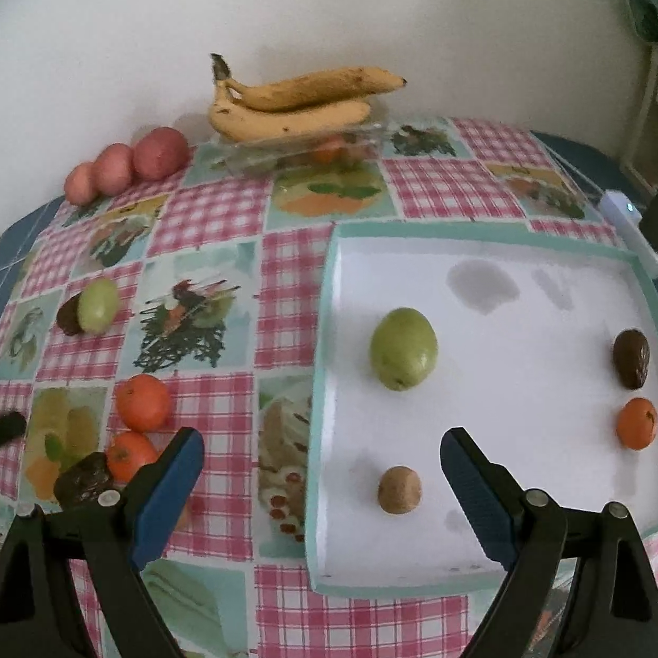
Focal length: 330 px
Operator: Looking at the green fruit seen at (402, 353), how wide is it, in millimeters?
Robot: Looks like 40 millimeters.
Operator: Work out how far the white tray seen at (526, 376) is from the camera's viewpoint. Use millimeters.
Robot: About 187 millimeters from the camera.
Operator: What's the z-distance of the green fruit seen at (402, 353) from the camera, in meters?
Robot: I'd say 0.171 meters.
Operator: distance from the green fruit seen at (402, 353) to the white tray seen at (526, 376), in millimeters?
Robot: Around 99 millimeters, point to point.
